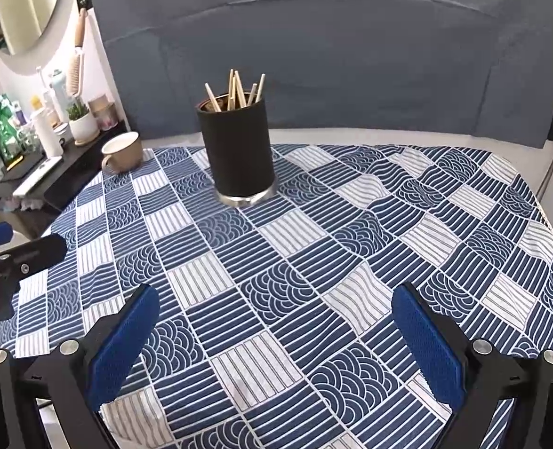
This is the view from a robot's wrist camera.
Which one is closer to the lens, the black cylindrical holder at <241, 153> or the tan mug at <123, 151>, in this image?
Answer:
The black cylindrical holder is the nearer one.
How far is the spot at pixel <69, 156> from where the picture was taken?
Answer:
Estimated at 61 centimetres.
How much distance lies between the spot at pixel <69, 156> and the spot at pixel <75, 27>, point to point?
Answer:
38 centimetres
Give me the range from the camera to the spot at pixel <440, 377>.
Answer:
Maybe 7 centimetres.
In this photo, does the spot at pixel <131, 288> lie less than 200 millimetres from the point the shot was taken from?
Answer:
Nope.
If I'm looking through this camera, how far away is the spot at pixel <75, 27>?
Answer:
I'd say 52 centimetres.
